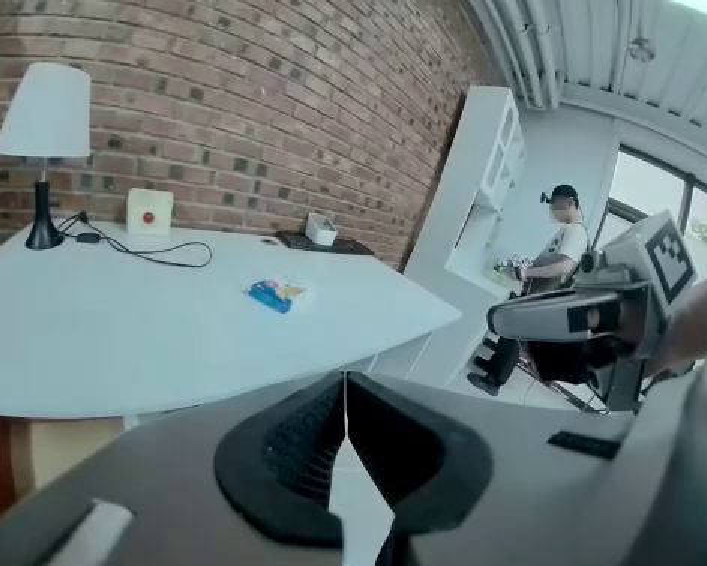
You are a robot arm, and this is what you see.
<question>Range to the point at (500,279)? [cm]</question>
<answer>151.0 centimeters.</answer>
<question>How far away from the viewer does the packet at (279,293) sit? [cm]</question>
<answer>That's 43.4 centimeters.</answer>
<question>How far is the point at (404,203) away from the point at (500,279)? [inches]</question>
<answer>My estimate is 36.3 inches.</answer>
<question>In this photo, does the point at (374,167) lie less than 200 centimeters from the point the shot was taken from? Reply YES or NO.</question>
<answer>YES</answer>
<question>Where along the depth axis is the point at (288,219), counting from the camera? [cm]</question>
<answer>Around 85.1 centimeters.</answer>
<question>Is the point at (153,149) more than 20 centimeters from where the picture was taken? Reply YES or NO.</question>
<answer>YES</answer>
